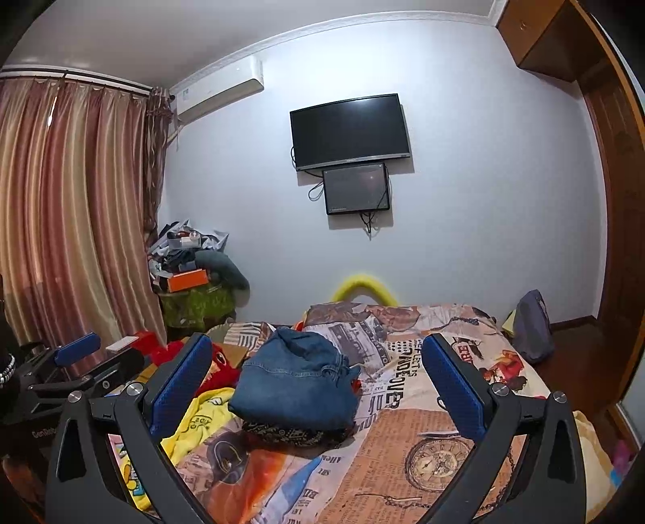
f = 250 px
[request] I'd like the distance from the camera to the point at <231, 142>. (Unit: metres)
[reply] It's 1.65 m away.
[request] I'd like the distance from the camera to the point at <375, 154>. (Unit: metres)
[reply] It's 1.33 m away.
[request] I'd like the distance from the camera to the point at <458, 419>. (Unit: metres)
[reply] It's 0.07 m away.
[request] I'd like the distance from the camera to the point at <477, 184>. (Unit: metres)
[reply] It's 1.24 m away.
